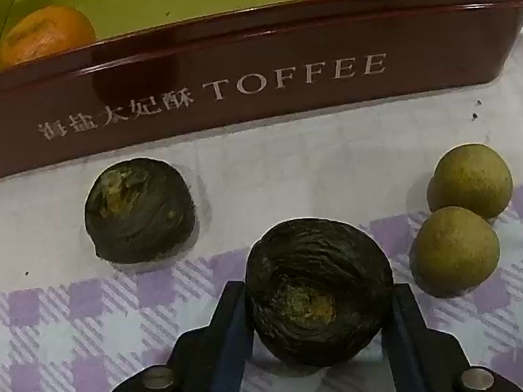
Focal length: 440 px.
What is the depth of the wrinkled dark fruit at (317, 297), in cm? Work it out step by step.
Actual size ≈ 3.7 cm
Edge pixels: (313, 365), (323, 219)
Size in pixels = sqrt((323 - 313)^2 + (365 - 219)^2) = 146 px
Depth = focal length * actual size / size in pixels = 440 * 3.7 / 146 = 11.2 cm
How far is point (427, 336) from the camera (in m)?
0.091
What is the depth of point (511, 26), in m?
0.138
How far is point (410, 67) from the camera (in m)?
0.147
